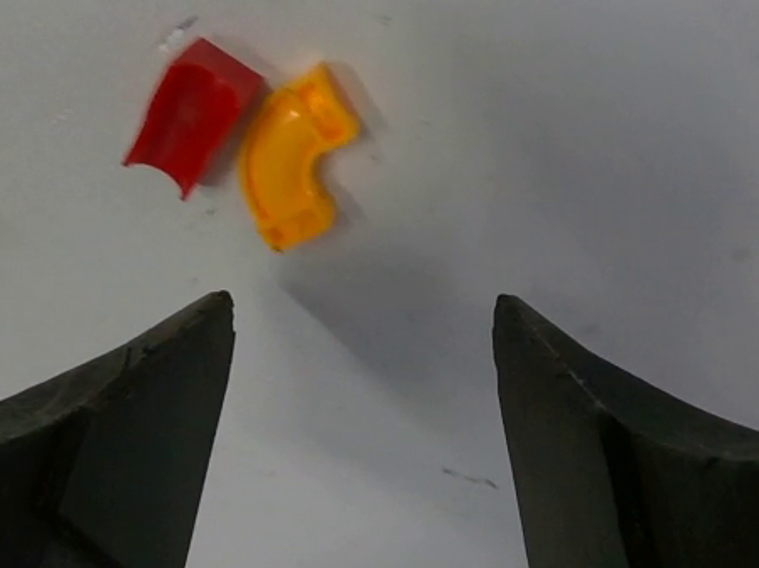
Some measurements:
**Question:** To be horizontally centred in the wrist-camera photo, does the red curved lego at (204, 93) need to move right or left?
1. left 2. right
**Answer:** 2. right

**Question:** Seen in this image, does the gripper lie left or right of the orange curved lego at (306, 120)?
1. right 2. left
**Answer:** 1. right

